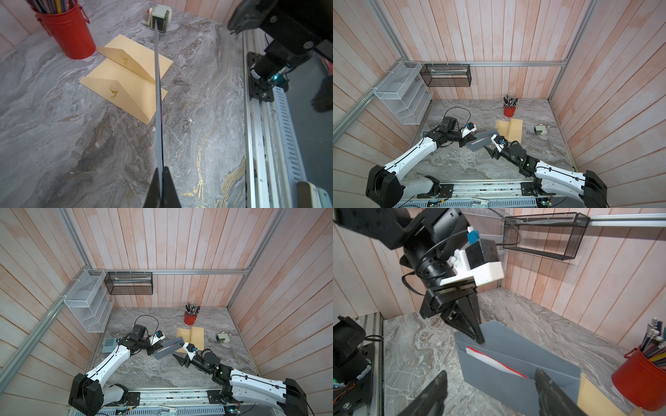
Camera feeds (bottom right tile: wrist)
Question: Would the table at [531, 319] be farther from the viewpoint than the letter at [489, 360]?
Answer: yes

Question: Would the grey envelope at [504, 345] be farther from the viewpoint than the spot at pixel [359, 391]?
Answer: no

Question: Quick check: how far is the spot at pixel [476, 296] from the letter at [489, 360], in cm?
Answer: 10.3 cm

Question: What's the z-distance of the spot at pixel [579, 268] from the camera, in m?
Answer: 0.521 m

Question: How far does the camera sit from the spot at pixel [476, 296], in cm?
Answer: 19.0 cm

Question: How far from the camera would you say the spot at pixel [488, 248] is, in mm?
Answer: 139 mm

